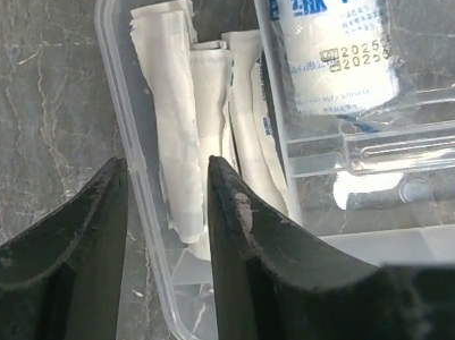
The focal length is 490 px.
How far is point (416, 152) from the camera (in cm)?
16.0
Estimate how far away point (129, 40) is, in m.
0.198
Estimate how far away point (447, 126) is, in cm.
16.2
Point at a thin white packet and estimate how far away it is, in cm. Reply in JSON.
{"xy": [159, 28], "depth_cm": 16.9}
